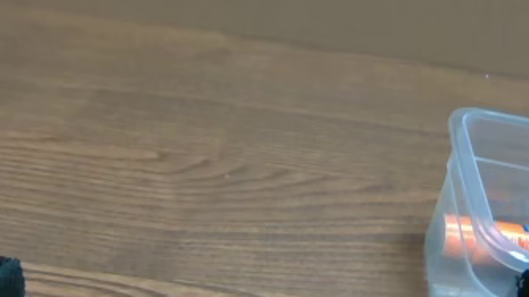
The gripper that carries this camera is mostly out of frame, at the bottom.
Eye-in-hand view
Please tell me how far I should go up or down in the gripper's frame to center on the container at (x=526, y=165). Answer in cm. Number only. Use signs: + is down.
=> 10.4
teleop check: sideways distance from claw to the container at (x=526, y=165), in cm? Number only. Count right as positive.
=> 16.4
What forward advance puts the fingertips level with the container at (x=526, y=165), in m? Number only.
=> 0.205
